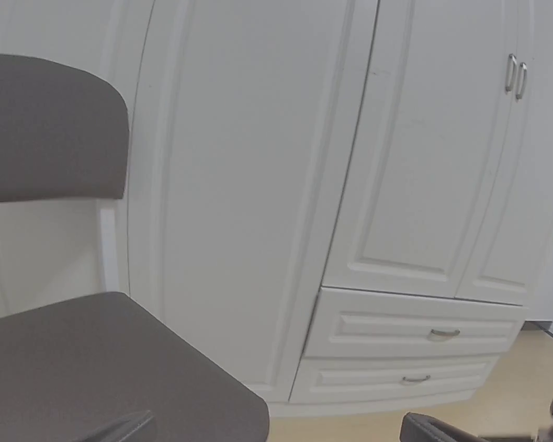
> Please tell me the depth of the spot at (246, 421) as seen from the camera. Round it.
Its depth is about 21 centimetres.
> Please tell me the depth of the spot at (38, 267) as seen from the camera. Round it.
Its depth is about 46 centimetres.
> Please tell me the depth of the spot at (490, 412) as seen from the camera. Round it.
Its depth is about 71 centimetres.
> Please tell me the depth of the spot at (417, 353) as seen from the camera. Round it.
Its depth is about 64 centimetres.
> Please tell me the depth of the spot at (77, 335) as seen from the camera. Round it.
Its depth is about 28 centimetres.
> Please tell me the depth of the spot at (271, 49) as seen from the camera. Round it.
Its depth is about 46 centimetres.
